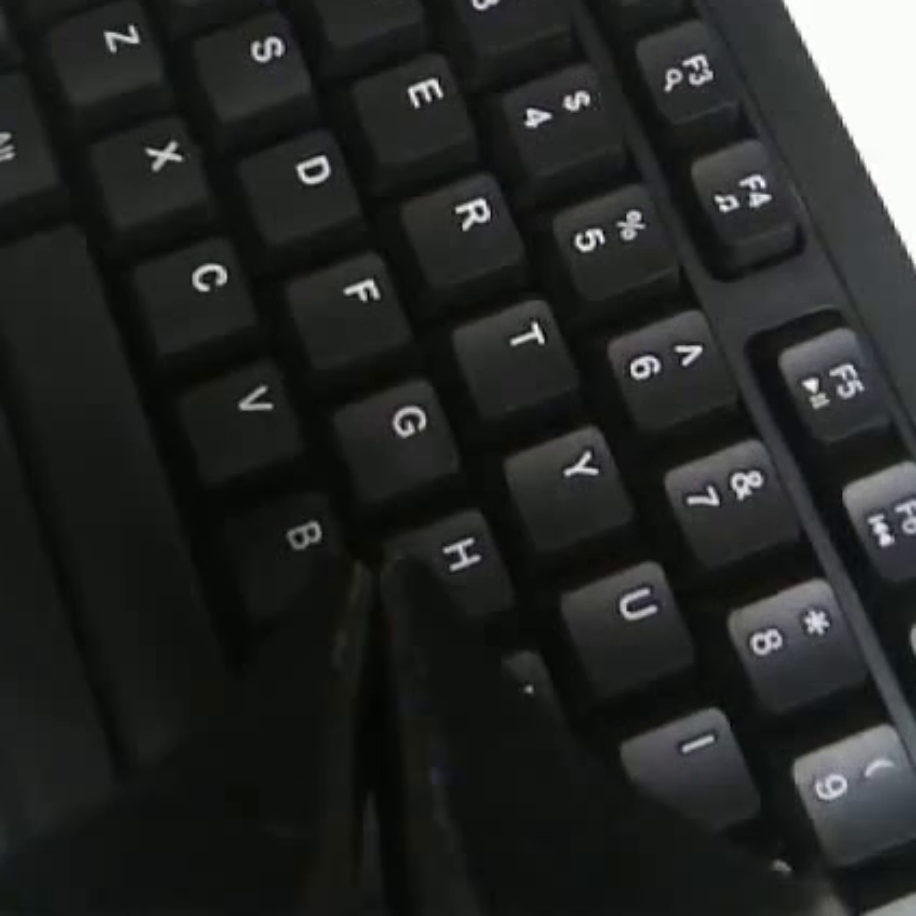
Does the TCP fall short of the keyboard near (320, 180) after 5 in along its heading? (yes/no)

no

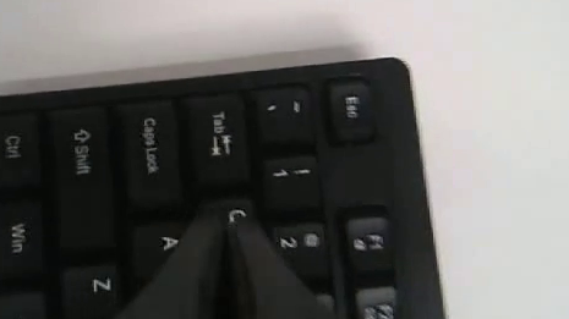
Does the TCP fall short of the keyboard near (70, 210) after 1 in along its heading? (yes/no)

yes

